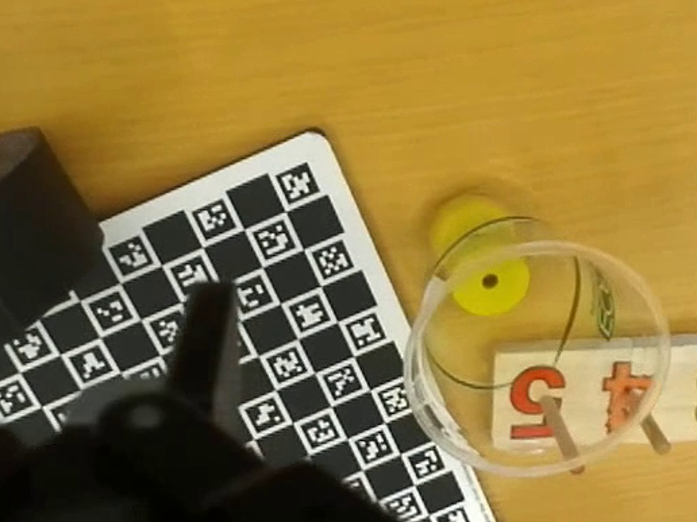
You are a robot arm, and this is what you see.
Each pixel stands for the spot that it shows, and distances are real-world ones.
Measured point to point, pixel (172, 420) and pixel (134, 340) are 34.6 centimeters apart.
In the real scene, pixel (201, 118) and pixel (0, 359) are separated by 14.3 centimeters, point to point.
Taking depth into account, pixel (403, 347) and pixel (407, 321) are 1.2 centimeters apart.
As for pixel (172, 420) and pixel (0, 359), the farther away is pixel (0, 359).
Looking through the camera, pixel (188, 289) is about 44.4 centimeters away.
Pixel (201, 118) lies at roughly 42.3 centimeters from the camera.
The camera is separated from pixel (403, 347) by 46.9 centimeters.
The scene depth at pixel (407, 321) is 46.7 centimeters.
